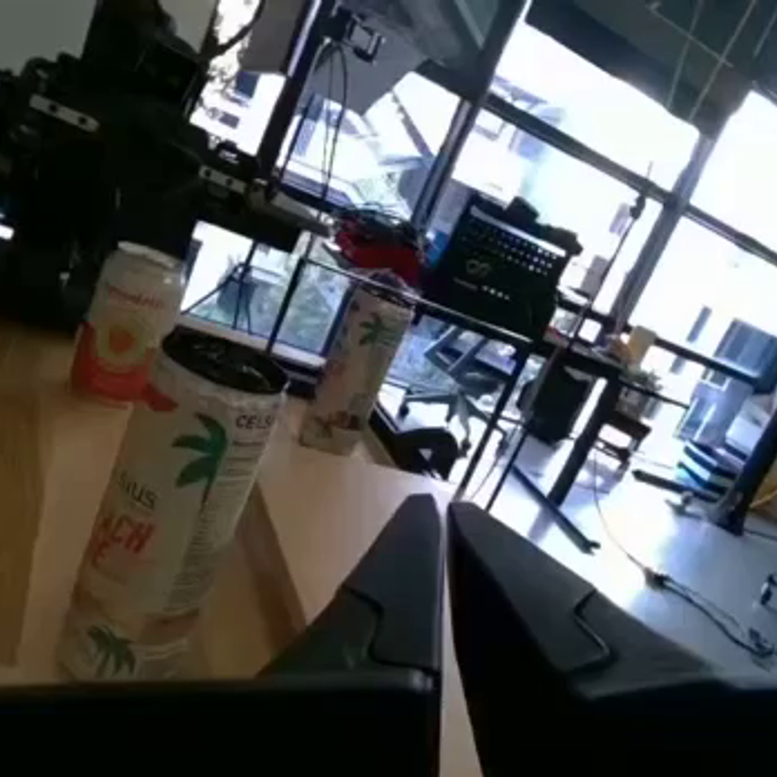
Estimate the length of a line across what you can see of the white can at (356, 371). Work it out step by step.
Real span ≈ 5.2 cm
Edge pixels: (329, 361), (383, 382)
Span in pixels = √((383 − 329)² + (382 − 361)²) = 58 px
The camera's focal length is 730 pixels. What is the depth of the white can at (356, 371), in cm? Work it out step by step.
Distance = focal length × real span ÷ span in pixels = 730 × 5.2 ÷ 58 = 65.4 cm
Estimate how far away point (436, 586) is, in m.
0.075
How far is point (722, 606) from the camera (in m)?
3.339
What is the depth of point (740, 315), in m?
4.867
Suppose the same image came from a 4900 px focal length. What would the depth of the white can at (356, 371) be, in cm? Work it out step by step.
Distance = focal length × real span ÷ span in pixels = 4900 × 5.2 ÷ 58 = 439.3 cm
